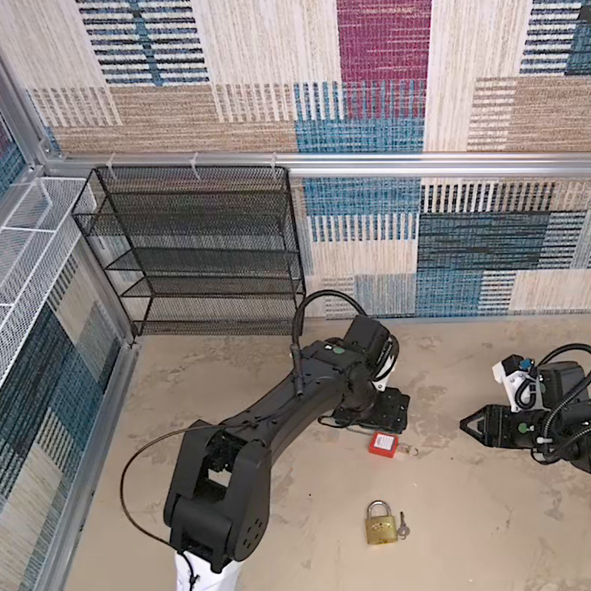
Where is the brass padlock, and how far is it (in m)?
(380, 530), 0.914 m
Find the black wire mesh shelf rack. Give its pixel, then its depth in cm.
(187, 250), 112.7 cm
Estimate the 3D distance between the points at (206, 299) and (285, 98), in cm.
47.5
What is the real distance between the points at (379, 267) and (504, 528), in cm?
57.2
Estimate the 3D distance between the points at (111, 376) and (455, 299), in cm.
76.0
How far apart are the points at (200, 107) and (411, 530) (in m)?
0.76
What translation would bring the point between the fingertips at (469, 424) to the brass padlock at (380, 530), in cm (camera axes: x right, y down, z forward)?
-15.1, 16.7, -4.9
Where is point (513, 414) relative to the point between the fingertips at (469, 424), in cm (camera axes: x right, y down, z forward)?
5.5, -2.2, -8.9
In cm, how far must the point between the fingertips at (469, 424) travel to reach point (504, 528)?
17.9
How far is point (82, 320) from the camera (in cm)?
110.6
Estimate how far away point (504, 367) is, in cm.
90.9
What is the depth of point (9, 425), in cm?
86.5
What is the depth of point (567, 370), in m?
0.78
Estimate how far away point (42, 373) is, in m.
0.96
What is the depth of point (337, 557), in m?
0.90
